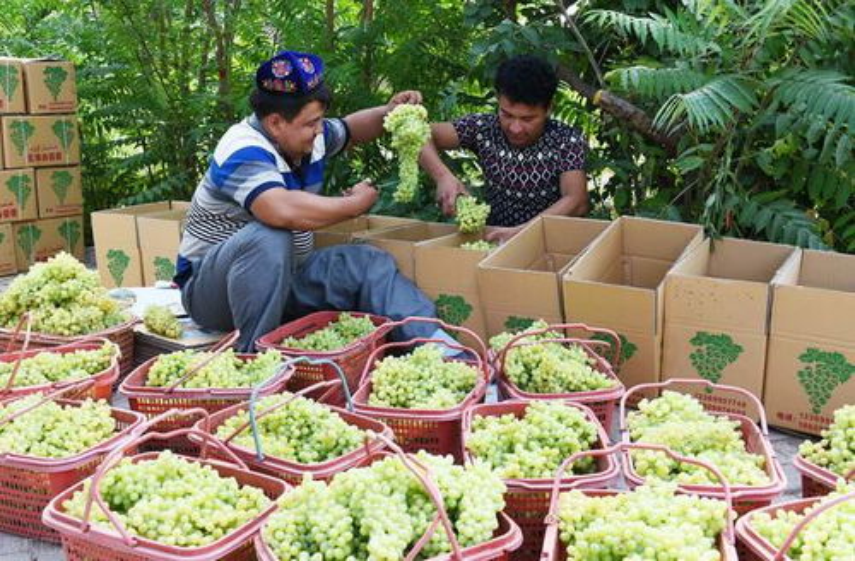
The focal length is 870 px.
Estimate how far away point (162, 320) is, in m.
4.04
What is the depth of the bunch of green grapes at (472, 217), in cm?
429.3
